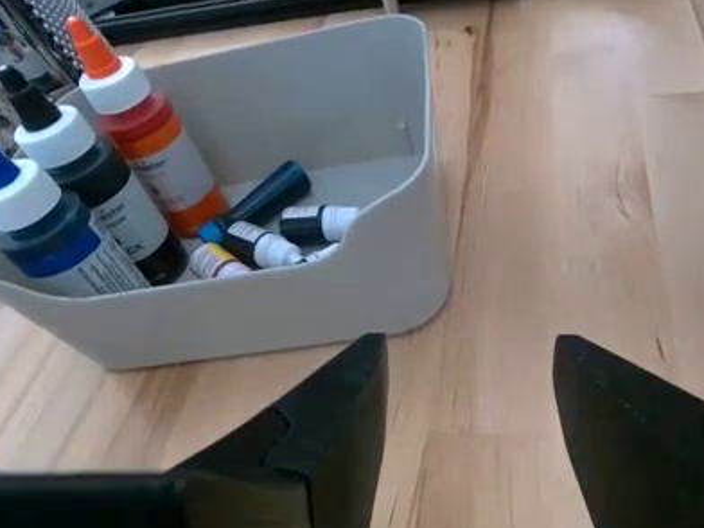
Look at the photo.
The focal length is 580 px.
the small bottle at pixel (142, 126)_width = 3.1 centimetres
depth to the white cap at pixel (15, 205) = 21.6 centimetres
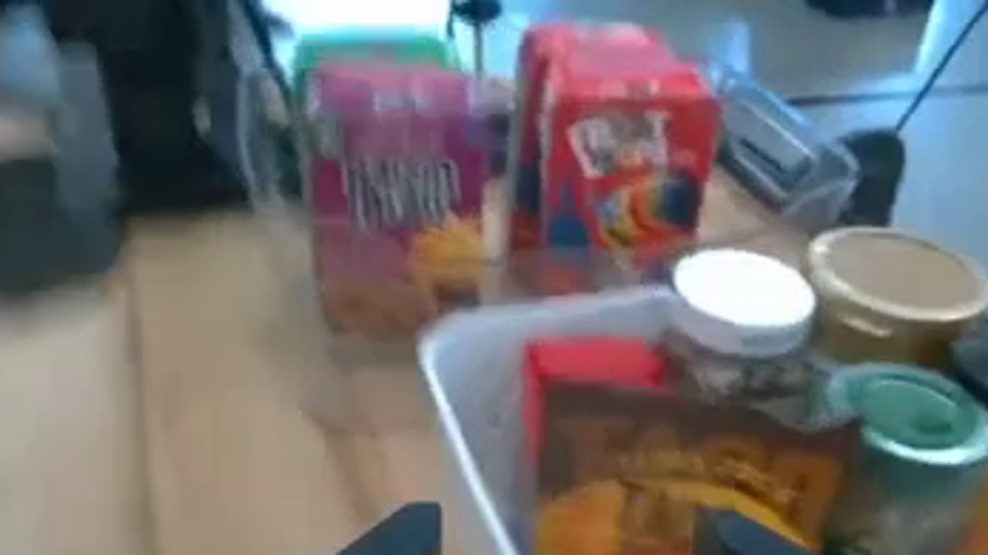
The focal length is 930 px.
the white cap_width = 4.3 centimetres
depth to the white cap = 28.8 centimetres
